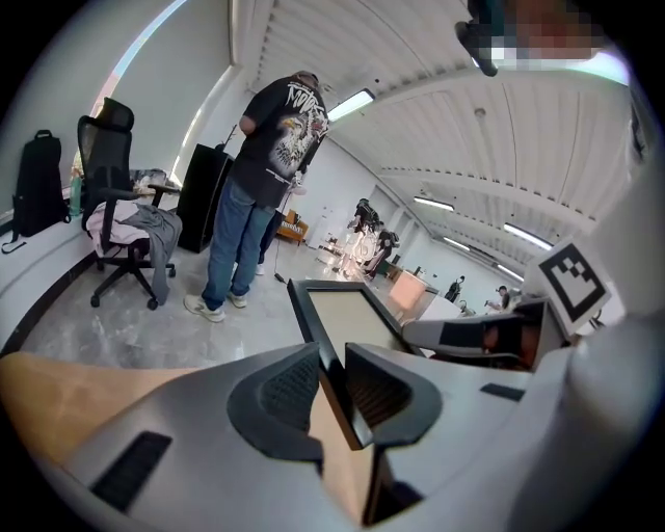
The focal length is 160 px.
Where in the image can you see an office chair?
(105,156)

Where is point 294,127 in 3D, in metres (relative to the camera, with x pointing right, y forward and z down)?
(-0.176, 0.596, -0.661)

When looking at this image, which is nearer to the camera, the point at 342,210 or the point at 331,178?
the point at 331,178

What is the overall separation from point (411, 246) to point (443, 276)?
1.71 meters

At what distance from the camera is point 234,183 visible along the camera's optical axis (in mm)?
644

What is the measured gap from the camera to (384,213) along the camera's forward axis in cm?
495.3

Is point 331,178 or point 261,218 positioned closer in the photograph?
point 261,218

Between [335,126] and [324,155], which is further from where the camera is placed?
[324,155]

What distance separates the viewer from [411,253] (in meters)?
5.79

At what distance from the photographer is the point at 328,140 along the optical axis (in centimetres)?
329.2

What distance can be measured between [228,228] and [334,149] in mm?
3909

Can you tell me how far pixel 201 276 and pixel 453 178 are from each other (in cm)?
420.5

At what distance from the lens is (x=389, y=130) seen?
89.85 inches

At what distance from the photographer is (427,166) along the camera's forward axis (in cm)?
272.2

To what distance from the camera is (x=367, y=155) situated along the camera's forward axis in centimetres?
362.1

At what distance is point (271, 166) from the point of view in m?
0.66

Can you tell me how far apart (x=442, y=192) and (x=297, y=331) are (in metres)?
4.33

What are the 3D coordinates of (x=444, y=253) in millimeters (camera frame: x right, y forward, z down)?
(4363, 5345, -503)
